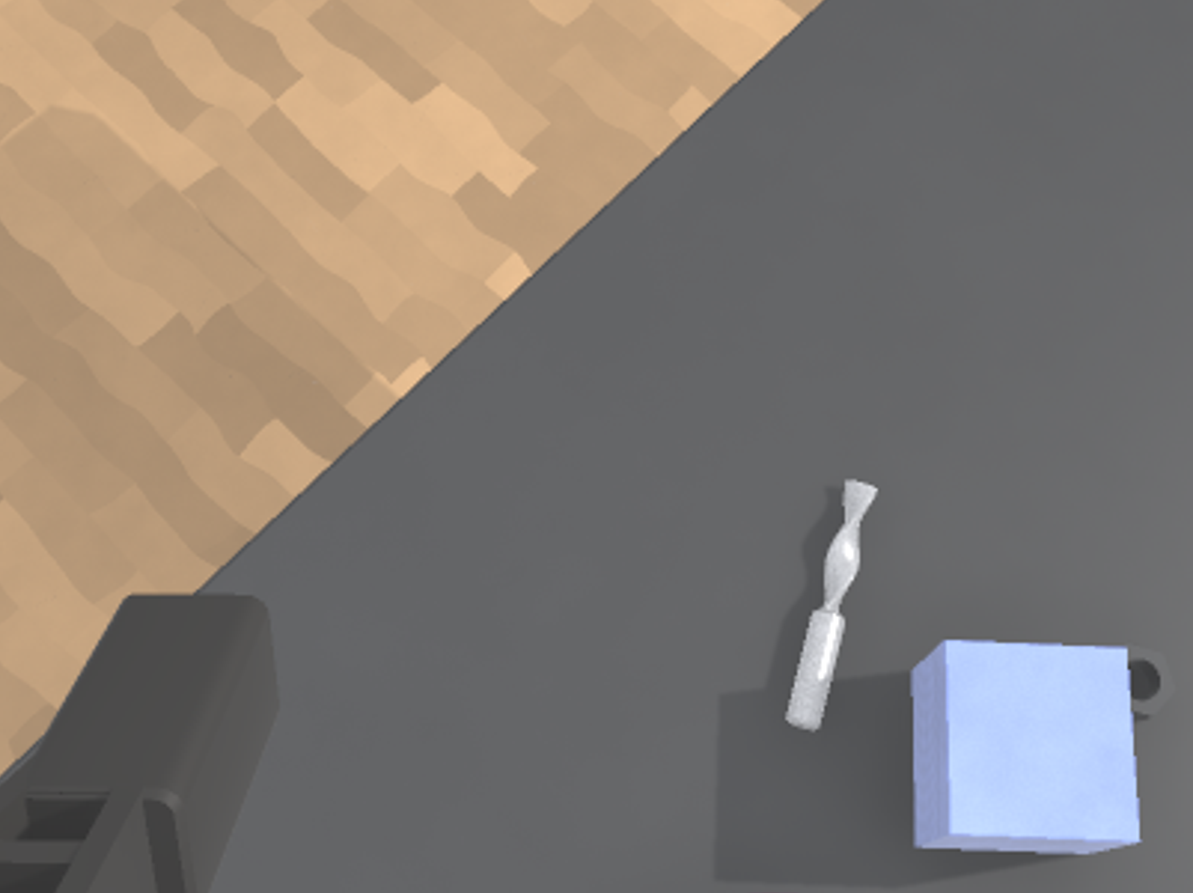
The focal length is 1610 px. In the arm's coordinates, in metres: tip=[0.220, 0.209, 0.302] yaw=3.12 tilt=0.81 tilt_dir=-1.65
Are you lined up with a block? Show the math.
Block: at (1024, 748)
Spot straight below the gripper: (659, 886)
Gap right in the image ≈ 0.095 m
Gap up in the image ≈ 0.033 m
Image right, in the arm's axes = (cos(yaw), sin(yaw)) = (cos(3.12), sin(3.12)) = (-1.000, 0.022)
Image up, in the arm's axes = (-sin(yaw), cos(yaw)) = (-0.022, -1.000)
Move = gap right × image right + gap up × image up = 0.095 × (-1.000, 0.022) + 0.033 × (-0.022, -1.000) = (-0.096, -0.031) m
New position = tip + move = (0.220, 0.209) + (-0.096, -0.031) = (0.124, 0.178) m
Length of the move = √((-0.096)² + (-0.031)²) = 0.101 m
Lined up (within 0.02 m)? 0.101 ≥ 0.02, so no
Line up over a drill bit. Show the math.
Drill bit: at (828, 614)
Spot straight below the gripper: (659, 886)
Gap right in the image ≈ 0.048 m
Gap up in the image ≈ 0.076 m
Image right, in the arm's axes = (cos(yaw), sin(yaw)) = (cos(3.12), sin(3.12)) = (-1.000, 0.022)
Image up, in the arm's axes = (-sin(yaw), cos(yaw)) = (-0.022, -1.000)
Move = gap right × image right + gap up × image up = 0.048 × (-1.000, 0.022) + 0.076 × (-0.022, -1.000) = (-0.050, -0.075) m
New position = tip + move = (0.220, 0.209) + (-0.050, -0.075) = (0.170, 0.134) m
Length of the move = √((-0.050)² + (-0.075)²) = 0.090 m
Already lined up (within 0.02 m)? 0.090 ≥ 0.02, so no
